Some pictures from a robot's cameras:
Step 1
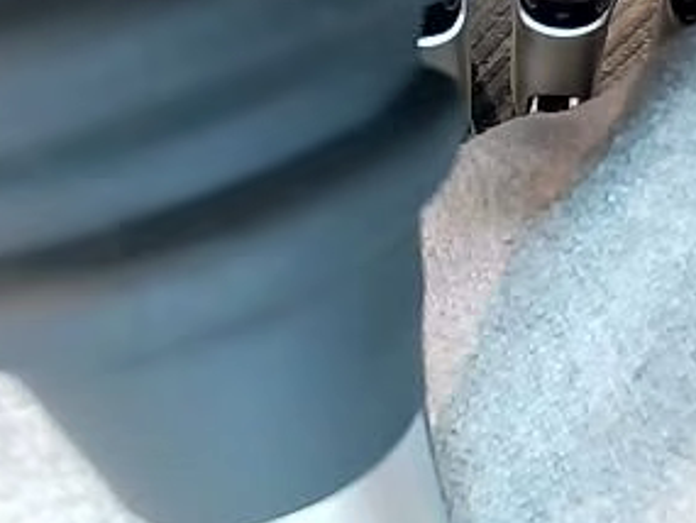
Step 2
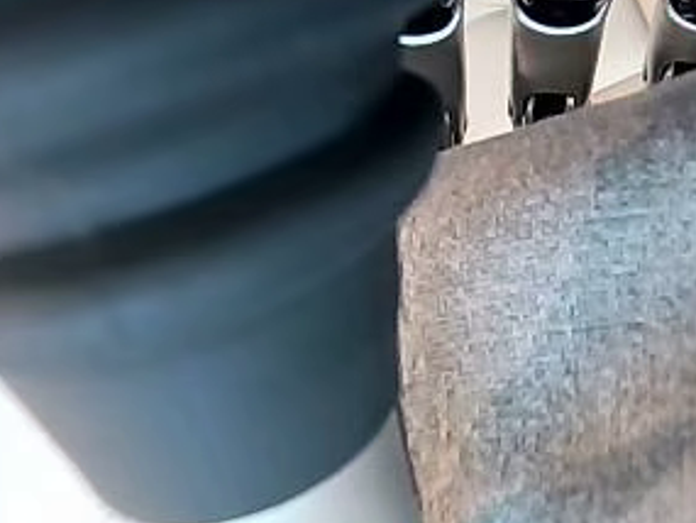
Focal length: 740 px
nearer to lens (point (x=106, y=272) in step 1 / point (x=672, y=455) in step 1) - Point (x=106, y=272) in step 1.
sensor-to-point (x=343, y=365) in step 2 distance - 7.1 centimetres.
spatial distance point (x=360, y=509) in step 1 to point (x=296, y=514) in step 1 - 0.7 centimetres.
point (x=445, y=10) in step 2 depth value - 11.5 centimetres.
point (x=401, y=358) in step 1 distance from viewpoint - 7.7 centimetres.
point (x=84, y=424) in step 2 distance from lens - 6.9 centimetres.
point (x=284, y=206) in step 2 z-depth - 6.0 centimetres.
